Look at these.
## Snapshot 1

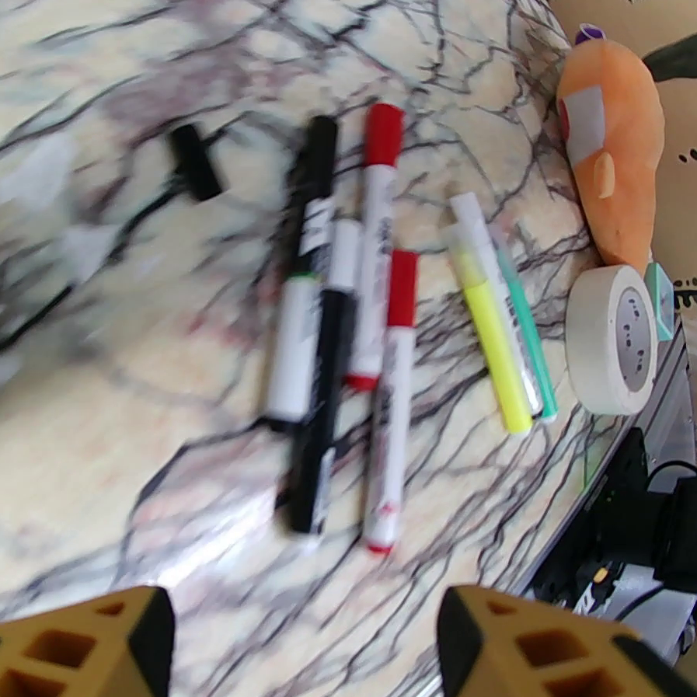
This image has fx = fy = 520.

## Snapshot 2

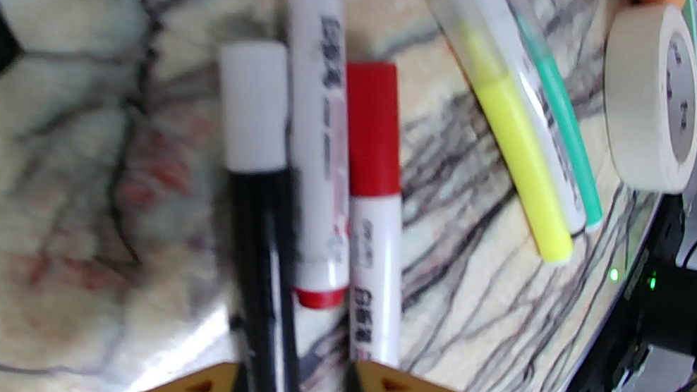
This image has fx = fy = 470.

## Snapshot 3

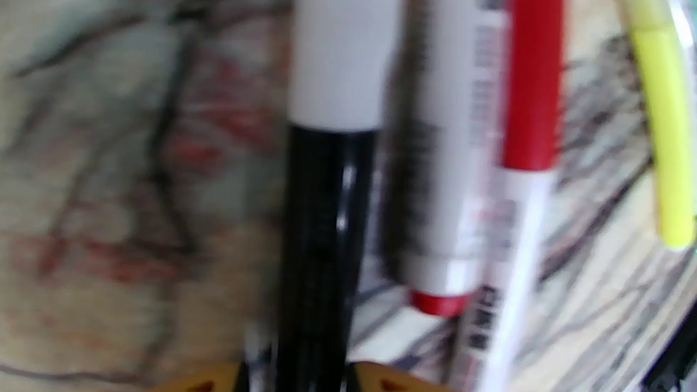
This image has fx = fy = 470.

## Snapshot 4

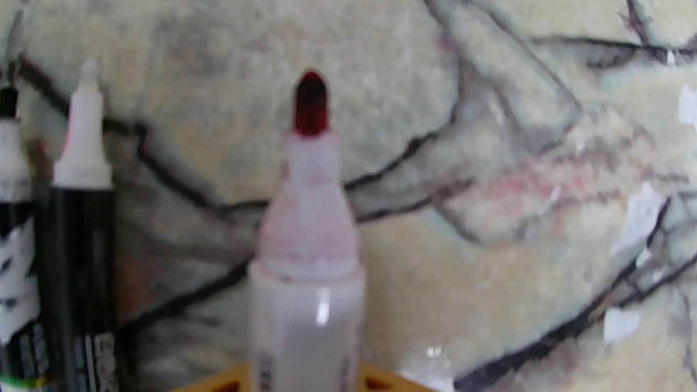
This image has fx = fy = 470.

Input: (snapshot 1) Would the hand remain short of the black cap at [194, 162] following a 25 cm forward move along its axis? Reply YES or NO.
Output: NO
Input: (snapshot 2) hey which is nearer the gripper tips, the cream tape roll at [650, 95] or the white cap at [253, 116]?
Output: closer: the white cap
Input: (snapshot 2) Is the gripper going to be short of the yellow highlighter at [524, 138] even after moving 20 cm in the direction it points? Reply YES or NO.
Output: NO
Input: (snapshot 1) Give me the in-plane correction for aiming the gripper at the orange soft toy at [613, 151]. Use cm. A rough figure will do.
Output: Jog 24 cm right and 7 cm up.
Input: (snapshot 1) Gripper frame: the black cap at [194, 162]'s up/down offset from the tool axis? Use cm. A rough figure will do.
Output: That's 6 cm up, gripper frame.
